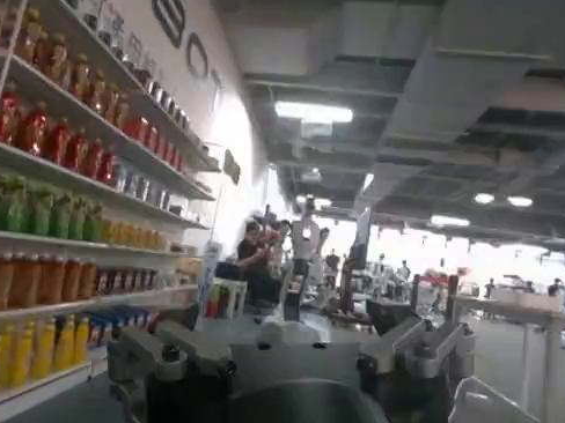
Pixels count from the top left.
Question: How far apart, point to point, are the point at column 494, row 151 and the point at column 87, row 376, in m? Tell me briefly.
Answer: Estimated: 7.47 meters.

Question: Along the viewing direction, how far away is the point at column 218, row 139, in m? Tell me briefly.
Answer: Depth: 4.91 meters.

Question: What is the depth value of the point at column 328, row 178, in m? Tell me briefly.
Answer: Around 8.88 meters.

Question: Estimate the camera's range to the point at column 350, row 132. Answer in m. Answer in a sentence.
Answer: It's roughly 7.44 meters from the lens.

